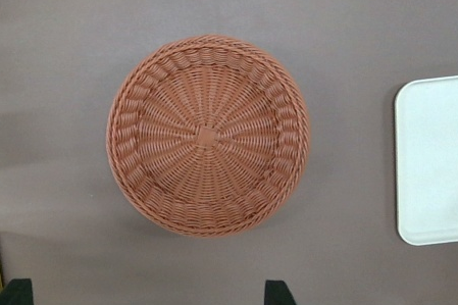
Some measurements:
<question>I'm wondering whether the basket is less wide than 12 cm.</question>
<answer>No</answer>
